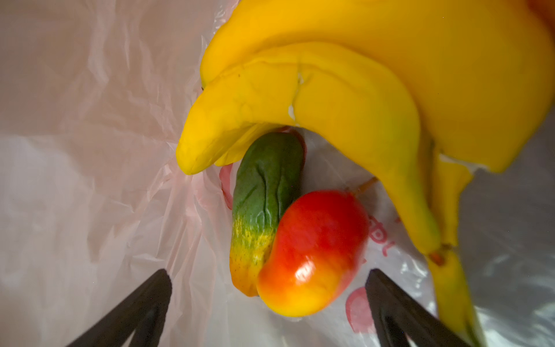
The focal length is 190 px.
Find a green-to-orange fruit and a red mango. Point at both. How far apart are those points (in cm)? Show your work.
Green-to-orange fruit: at (266, 190), depth ~ 13.2 cm
Red mango: at (313, 282), depth ~ 10.3 cm
Difference across the image ~ 4.9 cm
Depth difference = 13.2 - 10.3 = 2.9 cm
Distance = sqrt(difference across the image**2 + depth difference**2) = sqrt(4.9**2 + 2.9**2) = 5.7 cm
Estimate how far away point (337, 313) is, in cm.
13.7
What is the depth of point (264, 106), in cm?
8.5
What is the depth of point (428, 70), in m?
0.065
